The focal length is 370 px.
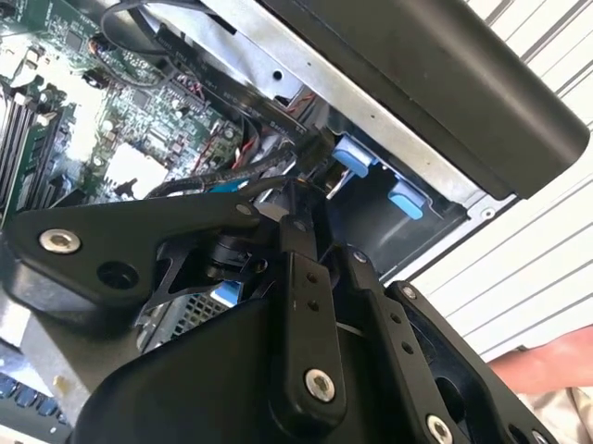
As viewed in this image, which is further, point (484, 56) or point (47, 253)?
point (484, 56)

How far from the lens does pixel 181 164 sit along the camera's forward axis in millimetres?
318

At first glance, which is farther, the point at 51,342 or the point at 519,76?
the point at 519,76

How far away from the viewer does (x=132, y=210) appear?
0.290 ft

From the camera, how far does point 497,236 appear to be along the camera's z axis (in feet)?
1.099

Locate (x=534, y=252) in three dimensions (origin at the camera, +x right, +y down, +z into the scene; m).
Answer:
(0.222, 0.029, 0.338)

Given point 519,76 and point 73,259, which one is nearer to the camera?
point 73,259

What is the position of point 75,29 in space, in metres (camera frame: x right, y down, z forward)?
(-0.163, -0.142, 0.269)

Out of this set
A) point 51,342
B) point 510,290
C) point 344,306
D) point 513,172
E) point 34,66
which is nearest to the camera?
point 51,342

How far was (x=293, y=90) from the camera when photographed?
19.7cm

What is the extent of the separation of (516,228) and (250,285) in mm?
302

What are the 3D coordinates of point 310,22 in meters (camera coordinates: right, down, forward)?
(0.005, -0.062, 0.115)

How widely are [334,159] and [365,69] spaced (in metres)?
0.044

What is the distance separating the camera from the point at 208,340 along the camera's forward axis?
7.2cm

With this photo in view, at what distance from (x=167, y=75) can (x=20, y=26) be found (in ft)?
0.377

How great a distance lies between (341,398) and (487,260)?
335mm

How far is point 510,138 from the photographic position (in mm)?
127

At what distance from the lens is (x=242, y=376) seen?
69 mm

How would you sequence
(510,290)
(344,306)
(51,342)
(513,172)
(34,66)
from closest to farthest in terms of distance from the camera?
1. (51,342)
2. (344,306)
3. (513,172)
4. (34,66)
5. (510,290)

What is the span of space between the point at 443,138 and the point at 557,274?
305 mm

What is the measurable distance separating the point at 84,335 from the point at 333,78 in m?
0.103

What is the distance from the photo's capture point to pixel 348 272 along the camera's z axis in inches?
4.52

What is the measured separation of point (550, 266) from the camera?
0.344 meters
